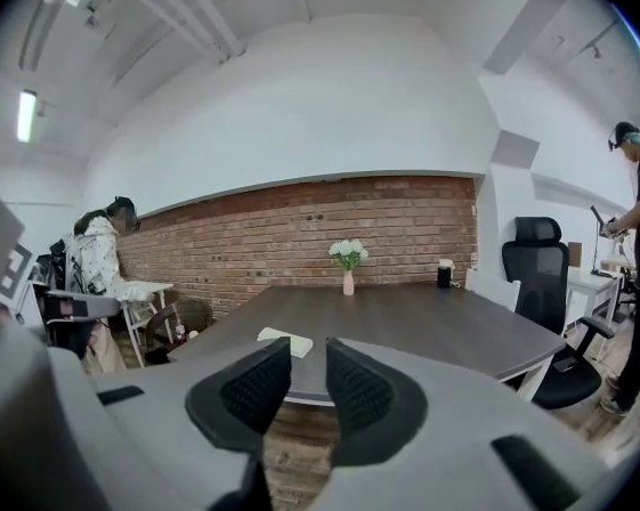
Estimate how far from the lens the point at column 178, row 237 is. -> Around 123.8 cm.
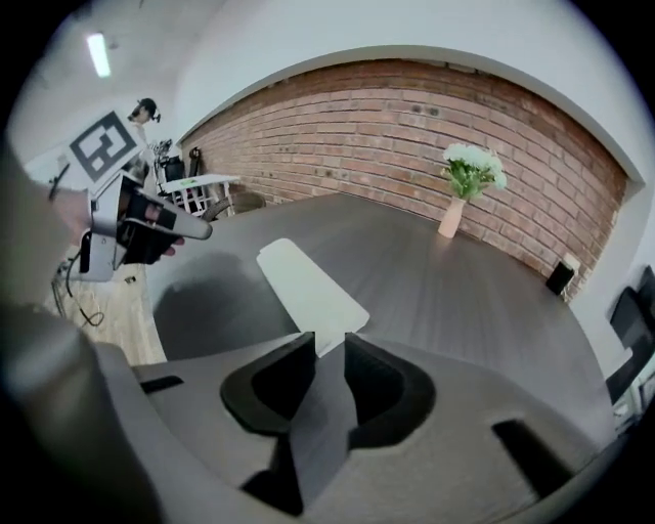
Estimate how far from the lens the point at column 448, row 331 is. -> Around 15.4 cm.
